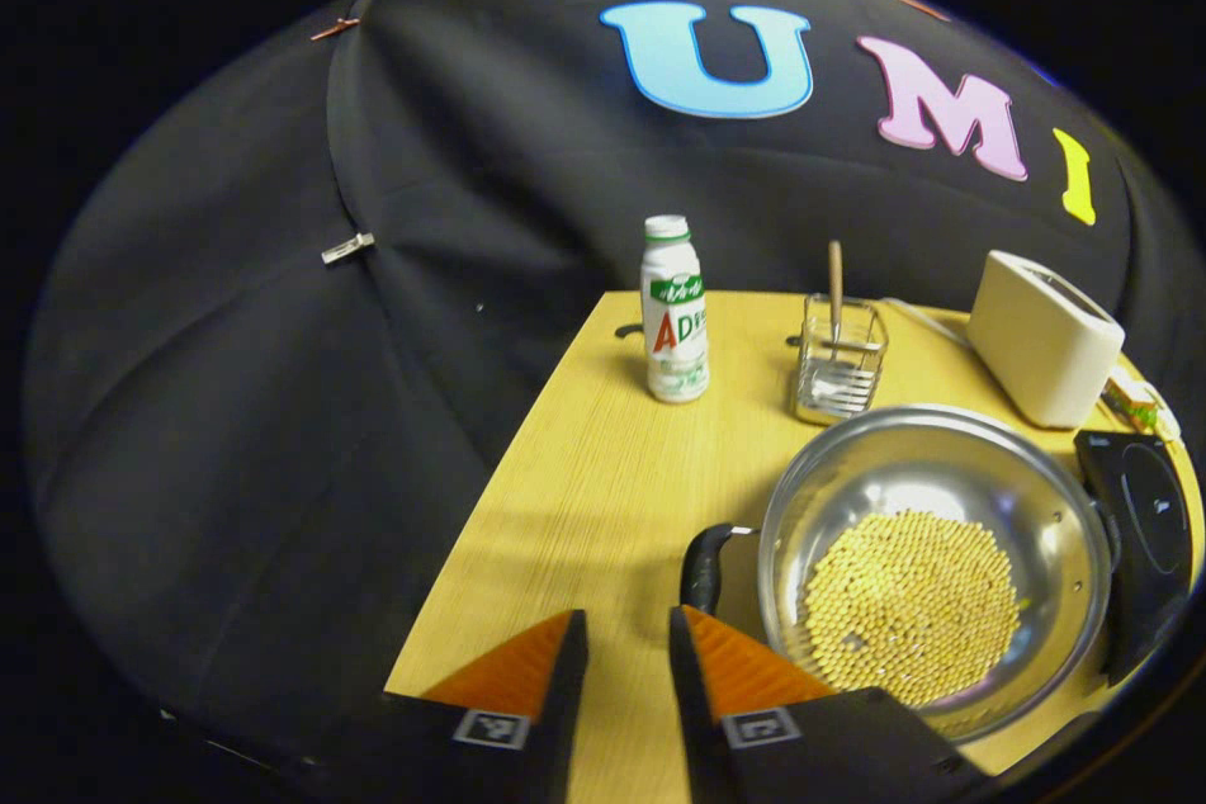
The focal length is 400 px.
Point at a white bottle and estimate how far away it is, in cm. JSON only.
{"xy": [674, 308], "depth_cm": 31.8}
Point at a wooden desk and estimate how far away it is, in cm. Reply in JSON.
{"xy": [600, 473], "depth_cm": 32.1}
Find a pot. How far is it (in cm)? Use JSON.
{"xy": [936, 559], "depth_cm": 21.6}
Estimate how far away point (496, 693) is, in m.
0.08
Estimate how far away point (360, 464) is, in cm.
54.0
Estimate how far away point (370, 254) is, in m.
0.52
